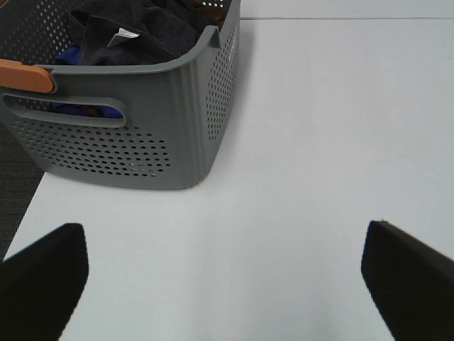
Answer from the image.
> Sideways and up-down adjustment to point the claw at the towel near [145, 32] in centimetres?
Translate 10.3cm left and 5.8cm up.
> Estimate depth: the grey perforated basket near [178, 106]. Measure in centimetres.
Around 32.8cm.
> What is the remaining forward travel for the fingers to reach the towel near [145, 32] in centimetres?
Approx. 40.9cm.
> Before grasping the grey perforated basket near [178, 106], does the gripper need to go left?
Yes
